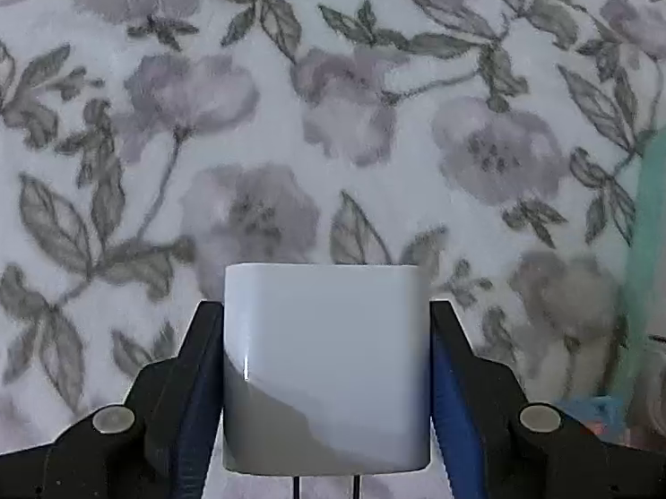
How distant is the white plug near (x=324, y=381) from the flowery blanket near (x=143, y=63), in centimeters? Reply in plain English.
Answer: A string stretched from the flowery blanket near (x=143, y=63) to the white plug near (x=324, y=381) would measure 21.7 cm.
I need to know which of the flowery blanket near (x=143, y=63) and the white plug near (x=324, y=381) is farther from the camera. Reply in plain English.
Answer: Of the flowery blanket near (x=143, y=63) and the white plug near (x=324, y=381), the more distant from the viewpoint is the flowery blanket.
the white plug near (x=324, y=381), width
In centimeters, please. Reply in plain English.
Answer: From the image, the width of the white plug near (x=324, y=381) is estimated at 3.8 cm.
